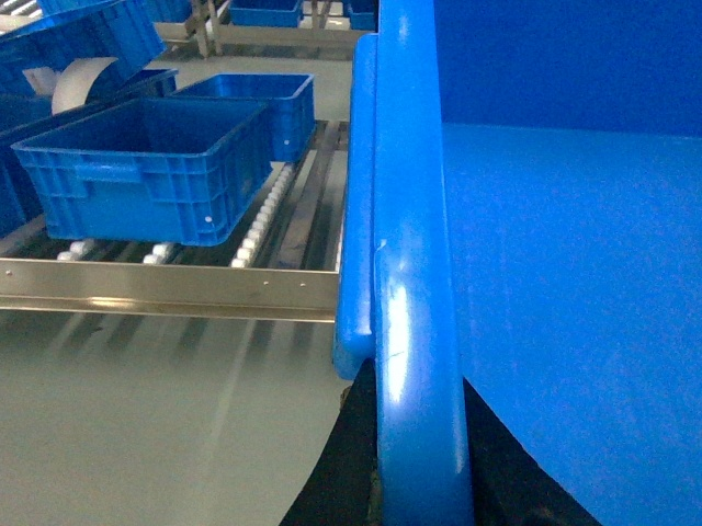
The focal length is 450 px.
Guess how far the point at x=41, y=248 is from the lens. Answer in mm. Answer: 822mm.
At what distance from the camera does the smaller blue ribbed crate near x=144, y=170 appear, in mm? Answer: 726mm.
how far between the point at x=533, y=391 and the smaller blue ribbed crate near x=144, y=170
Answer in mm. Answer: 702mm.
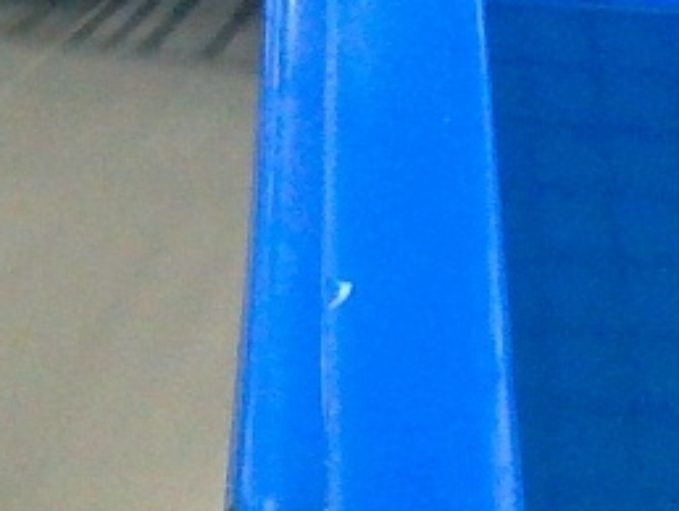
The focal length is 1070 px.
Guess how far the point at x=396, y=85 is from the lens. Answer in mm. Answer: 101mm.
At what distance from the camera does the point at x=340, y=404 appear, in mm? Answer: 84mm.
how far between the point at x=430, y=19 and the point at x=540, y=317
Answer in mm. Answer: 179mm.
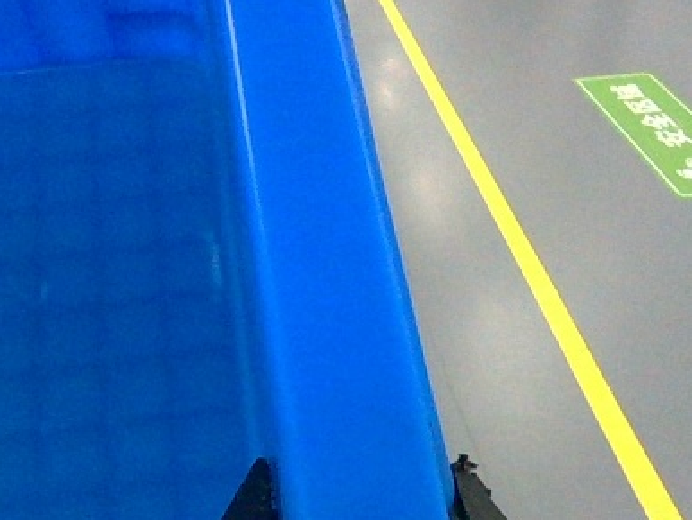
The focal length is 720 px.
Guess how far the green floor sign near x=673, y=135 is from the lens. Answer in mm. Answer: 2243mm.
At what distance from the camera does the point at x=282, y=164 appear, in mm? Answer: 85mm.
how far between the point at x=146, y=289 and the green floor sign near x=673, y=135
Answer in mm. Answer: 2283mm.
